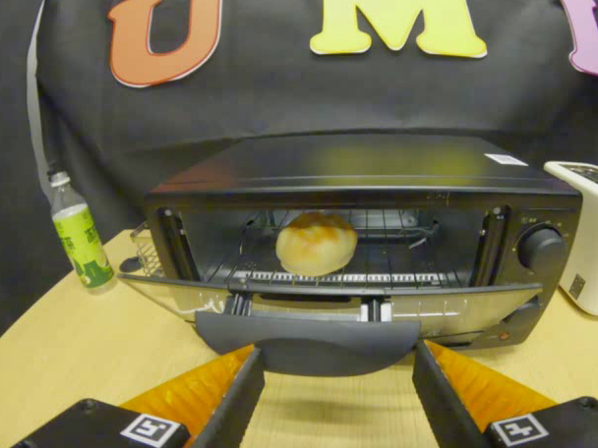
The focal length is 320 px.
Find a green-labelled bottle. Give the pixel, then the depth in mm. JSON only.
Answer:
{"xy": [79, 234], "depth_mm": 380}

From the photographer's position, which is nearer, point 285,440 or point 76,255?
point 285,440

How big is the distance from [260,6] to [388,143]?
0.47 metres

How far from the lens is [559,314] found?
0.27 m

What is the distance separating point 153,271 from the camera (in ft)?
1.33

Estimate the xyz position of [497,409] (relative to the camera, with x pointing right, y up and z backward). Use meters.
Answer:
(0.061, -0.069, -0.072)

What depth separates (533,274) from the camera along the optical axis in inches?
7.40

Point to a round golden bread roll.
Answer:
(316, 242)

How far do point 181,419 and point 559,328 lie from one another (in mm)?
365

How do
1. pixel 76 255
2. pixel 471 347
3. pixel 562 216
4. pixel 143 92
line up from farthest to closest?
pixel 143 92 → pixel 76 255 → pixel 471 347 → pixel 562 216

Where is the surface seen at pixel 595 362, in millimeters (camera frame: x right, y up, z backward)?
(291, -159, -186)

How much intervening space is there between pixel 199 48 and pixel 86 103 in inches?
12.19

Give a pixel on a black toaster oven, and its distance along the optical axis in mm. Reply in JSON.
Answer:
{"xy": [382, 173], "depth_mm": 217}

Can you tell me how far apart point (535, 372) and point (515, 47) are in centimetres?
65.4

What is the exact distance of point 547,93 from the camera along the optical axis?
1.496 ft

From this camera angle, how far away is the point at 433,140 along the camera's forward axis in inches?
13.02

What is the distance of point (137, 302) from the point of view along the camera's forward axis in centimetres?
39.5

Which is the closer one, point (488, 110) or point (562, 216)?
point (562, 216)

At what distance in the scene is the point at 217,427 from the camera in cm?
8.0

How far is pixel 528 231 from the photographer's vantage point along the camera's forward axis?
0.18 metres
